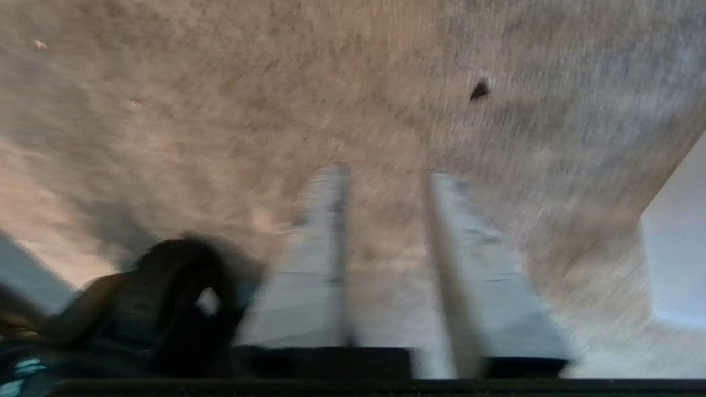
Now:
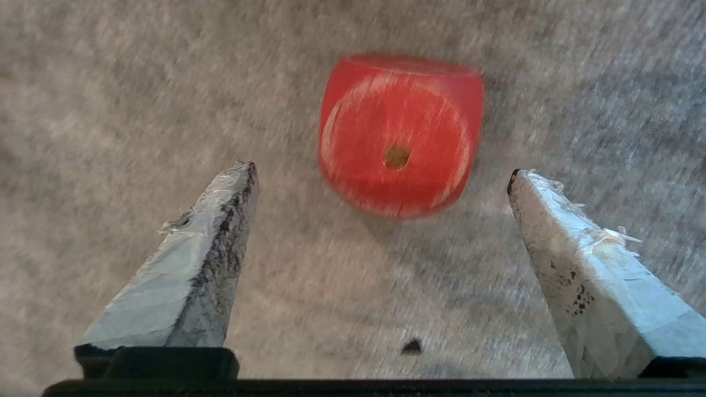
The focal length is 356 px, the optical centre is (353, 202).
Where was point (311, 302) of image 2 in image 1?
[380, 71]
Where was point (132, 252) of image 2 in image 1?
[228, 72]
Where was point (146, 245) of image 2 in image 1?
[236, 60]
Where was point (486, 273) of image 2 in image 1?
out of view
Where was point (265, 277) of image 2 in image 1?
[335, 57]
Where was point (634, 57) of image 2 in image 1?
out of view
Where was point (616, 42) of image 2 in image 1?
out of view
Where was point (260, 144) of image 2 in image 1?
out of view
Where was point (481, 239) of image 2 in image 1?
out of view
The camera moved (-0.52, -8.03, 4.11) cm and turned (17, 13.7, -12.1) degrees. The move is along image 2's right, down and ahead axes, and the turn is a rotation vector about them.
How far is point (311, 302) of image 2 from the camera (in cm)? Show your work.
Same point in image 1: (380, 71)
Lens distortion: small
Corrected for the turn = (380, 71) rotated by (-17, -13.7, 12.1) degrees = (310, 181)
Parallax in y = 181 - 302 = -121 px
Pixels from centre = 181 - 202 = -21 px
Depth = (focal length * move down - pixels from centre * move ahead) / parallax = (356 * (-8.03) - (-21) * 4.11) / (-121) = (-2858.68 - (-86.31)) / (-121) = -2772.37 / (-121) = 22.9 cm
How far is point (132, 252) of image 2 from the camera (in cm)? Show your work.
Same point in image 1: (228, 72)
Lens distortion: small
Corrected for the turn = (228, 72) rotated by (-17, -13.7, 12.1) degrees = (157, 142)
Parallax in y = 142 - 252 = -110 px
Pixels from centre = 142 - 202 = -60 px
Depth = (focal length * move down - pixels from centre * move ahead) / parallax = (356 * (-8.03) - (-60) * 4.11) / (-110) = (-2858.68 - (-246.6)) / (-110) = -2612.08 / (-110) = 23.7 cm
